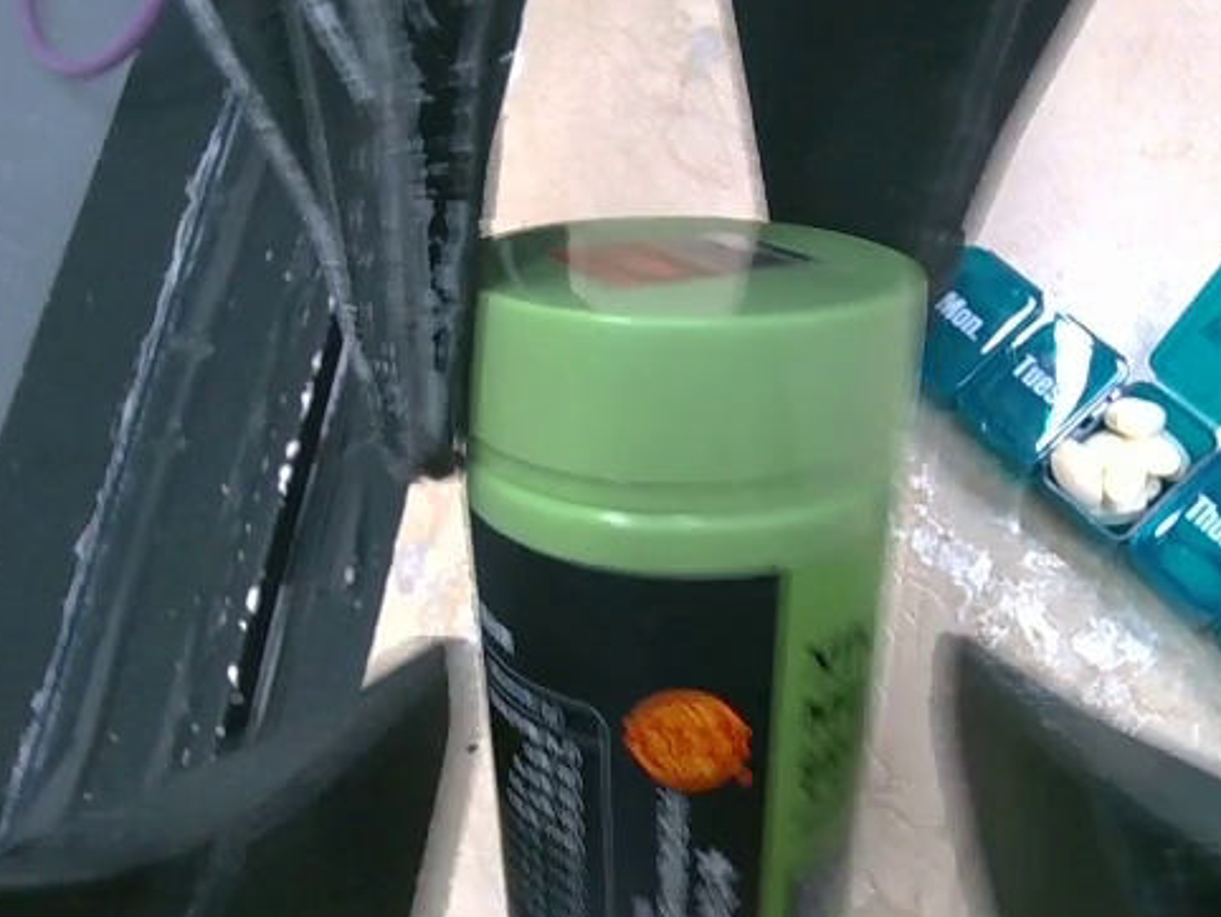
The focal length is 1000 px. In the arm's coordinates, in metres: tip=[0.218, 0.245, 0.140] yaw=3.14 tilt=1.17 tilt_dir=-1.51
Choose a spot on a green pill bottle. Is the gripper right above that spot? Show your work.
Green pill bottle: pixel (695, 386)
Going straight down, the gripper lands at: (702, 659)
Error right in the picture ~ 0.011 m
Error up in the picture ~ 0.013 m
Picture right, in the arm's axes = (cos(yaw), sin(yaw)) = (cos(3.14), sin(3.14)) = (-1.000, 0.002)
Picture up, in the arm's axes = (-sin(yaw), cos(yaw)) = (-0.002, -1.000)
Move = error right * picture right + error up * picture up = 0.011 * (-1.000, 0.002) + 0.013 * (-0.002, -1.000) = (-0.011, -0.013) m
Target = tip + move = (0.218, 0.245) + (-0.011, -0.013) = (0.207, 0.232) m
Distance to move = sqrt((-0.011)**2 + (-0.013)**2) = 0.017 m
Lined up (within 0.02 m)? 0.017 < 0.02, so yes
